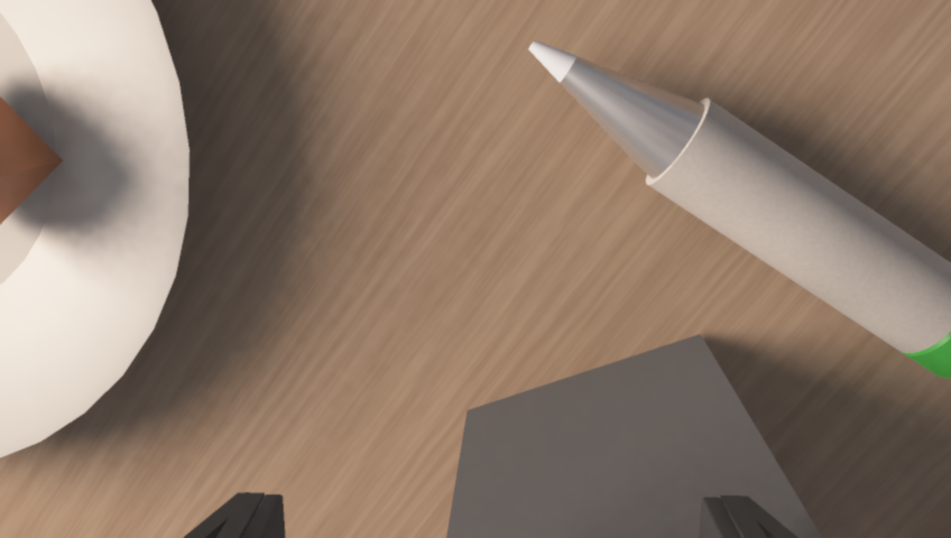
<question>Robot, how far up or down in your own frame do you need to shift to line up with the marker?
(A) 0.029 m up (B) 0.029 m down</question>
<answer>A</answer>
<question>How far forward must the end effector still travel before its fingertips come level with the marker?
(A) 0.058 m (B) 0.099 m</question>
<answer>A</answer>
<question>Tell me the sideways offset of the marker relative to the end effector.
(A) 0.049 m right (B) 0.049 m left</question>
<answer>A</answer>
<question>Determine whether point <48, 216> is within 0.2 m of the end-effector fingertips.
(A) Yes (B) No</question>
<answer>A</answer>
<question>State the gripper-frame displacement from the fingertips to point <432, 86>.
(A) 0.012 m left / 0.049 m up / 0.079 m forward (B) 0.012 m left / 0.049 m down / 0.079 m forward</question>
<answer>A</answer>
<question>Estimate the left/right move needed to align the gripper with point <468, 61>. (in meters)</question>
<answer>0.005 m left.</answer>
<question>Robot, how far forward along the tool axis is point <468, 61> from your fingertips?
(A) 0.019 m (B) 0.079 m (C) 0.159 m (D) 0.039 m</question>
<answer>B</answer>
